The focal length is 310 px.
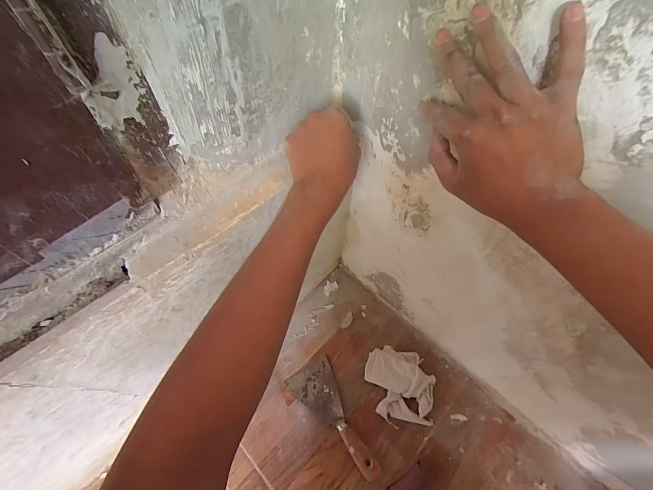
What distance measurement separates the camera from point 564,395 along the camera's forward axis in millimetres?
410

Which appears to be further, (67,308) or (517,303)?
(517,303)

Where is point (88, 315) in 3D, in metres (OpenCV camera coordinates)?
(-0.209, 0.062, 0.269)

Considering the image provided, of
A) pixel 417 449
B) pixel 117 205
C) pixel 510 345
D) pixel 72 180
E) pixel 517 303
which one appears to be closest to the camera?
pixel 72 180

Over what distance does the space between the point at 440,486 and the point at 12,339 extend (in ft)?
1.862

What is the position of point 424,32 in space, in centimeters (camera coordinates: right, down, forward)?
(8.5, -18.4, 26.6)

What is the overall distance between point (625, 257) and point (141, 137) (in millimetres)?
355

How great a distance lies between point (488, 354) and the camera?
488 mm

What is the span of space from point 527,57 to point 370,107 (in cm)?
16.5

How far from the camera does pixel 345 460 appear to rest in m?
0.487

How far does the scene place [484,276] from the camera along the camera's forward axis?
0.390 m

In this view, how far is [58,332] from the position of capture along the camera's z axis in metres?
0.259

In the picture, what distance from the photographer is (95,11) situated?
18.8cm

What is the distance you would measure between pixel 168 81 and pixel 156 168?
0.074 meters

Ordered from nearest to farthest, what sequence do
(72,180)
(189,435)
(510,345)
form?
1. (189,435)
2. (72,180)
3. (510,345)

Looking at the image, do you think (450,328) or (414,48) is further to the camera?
(450,328)

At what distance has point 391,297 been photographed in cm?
60.3

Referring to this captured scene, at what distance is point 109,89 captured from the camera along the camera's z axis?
0.707 ft

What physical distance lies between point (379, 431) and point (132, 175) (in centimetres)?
51.2

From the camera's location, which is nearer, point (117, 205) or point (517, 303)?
point (117, 205)

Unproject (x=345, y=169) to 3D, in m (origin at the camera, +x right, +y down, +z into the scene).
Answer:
(0.020, -0.079, 0.320)

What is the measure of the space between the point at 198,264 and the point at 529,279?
0.360 metres

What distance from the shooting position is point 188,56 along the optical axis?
0.239 metres
